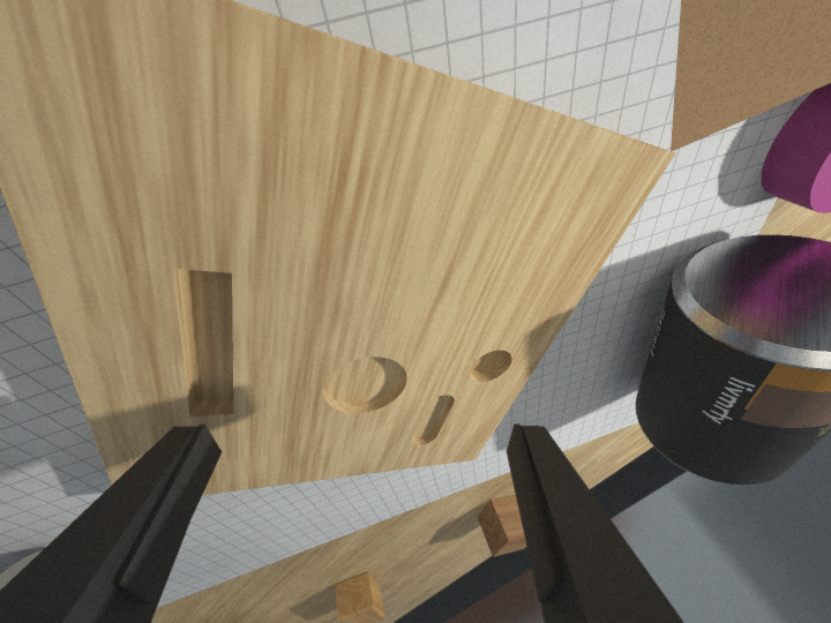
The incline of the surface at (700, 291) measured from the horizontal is 90°.
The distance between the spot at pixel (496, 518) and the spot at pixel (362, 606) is 139 millimetres.
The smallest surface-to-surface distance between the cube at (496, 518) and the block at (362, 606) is 110 millimetres.
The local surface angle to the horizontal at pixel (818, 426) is 11°.
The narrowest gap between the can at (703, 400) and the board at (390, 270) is 42 millimetres.
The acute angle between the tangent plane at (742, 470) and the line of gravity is 59°.
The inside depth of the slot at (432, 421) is 4 millimetres.
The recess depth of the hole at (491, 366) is 8 millimetres.
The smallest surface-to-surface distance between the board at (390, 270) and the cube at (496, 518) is 112 millimetres.
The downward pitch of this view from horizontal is 48°.
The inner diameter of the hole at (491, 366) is 20 millimetres.
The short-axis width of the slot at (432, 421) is 13 millimetres.
